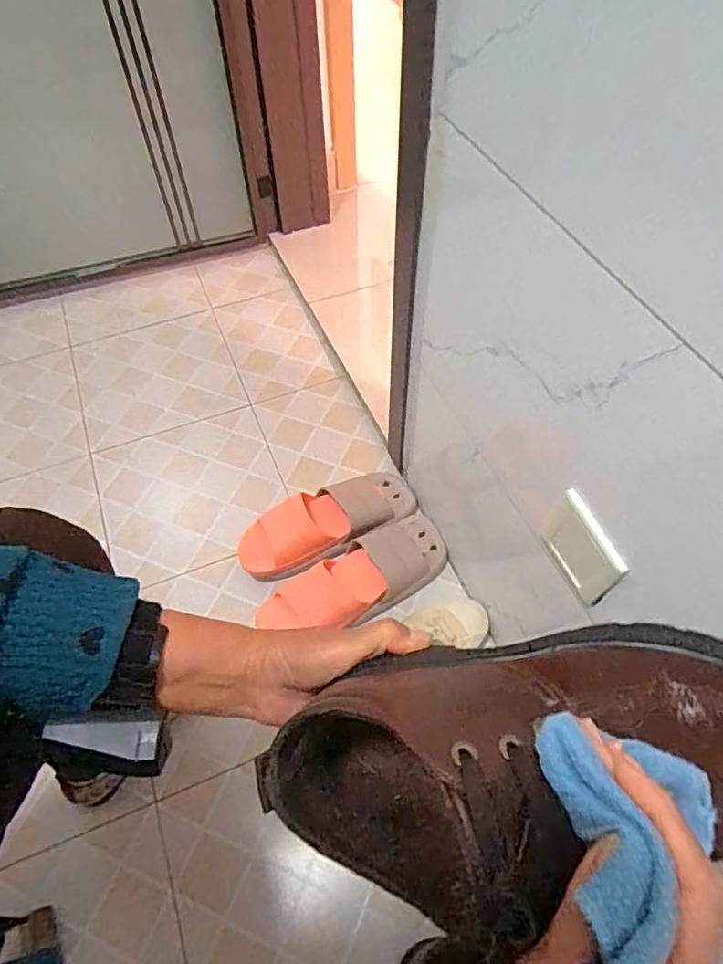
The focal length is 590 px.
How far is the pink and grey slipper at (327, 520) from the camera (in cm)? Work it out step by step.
Opposite edges: (239, 562), (402, 479)
True size parallel to the image plane: about 28.6 cm
Size in pixels = sqrt((402 - 239)^2 + (562 - 479)^2) = 183 px
Depth = focal length * true size / size in pixels = 590 * 28.6 / 183 = 92.2 cm
